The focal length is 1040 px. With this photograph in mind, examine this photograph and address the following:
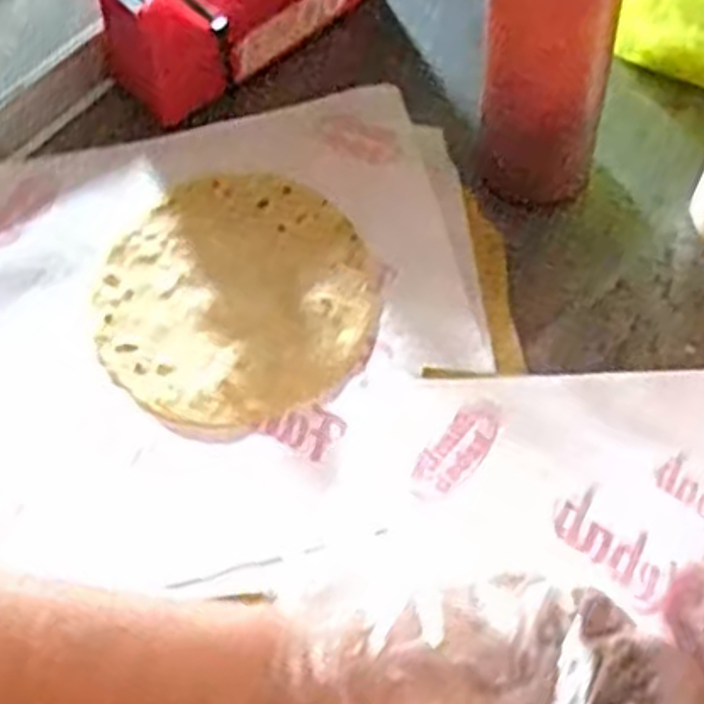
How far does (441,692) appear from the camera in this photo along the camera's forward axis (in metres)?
0.37

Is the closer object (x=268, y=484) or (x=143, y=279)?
(x=268, y=484)

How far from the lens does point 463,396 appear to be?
1.610 feet

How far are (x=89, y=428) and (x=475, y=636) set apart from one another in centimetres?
21.8

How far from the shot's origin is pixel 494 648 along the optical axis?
1.246ft

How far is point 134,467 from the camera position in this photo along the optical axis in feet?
1.60

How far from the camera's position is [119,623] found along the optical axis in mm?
362

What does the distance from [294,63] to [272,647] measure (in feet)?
1.15

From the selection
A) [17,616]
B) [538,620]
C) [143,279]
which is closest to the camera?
[17,616]

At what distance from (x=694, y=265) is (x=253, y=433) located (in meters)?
0.24

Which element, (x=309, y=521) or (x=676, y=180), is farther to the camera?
(x=676, y=180)

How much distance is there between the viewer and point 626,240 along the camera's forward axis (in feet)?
1.75

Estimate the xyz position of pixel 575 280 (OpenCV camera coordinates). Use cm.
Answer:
(11.2, -3.6, 52.0)

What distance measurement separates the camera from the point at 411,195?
1.787 ft

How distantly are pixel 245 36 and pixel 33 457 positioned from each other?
253 mm

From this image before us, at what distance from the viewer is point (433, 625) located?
0.38 metres

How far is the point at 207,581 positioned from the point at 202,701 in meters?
0.09

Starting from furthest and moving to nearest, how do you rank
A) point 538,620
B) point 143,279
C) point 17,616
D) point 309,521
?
point 143,279, point 309,521, point 538,620, point 17,616

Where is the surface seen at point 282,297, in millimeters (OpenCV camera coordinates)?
(-35, -28, 527)

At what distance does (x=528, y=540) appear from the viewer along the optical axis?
0.46 m

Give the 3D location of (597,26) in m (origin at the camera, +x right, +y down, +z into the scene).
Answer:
(0.106, -0.140, 0.449)

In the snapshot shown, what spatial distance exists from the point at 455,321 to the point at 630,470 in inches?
4.31

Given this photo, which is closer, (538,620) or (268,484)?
(538,620)
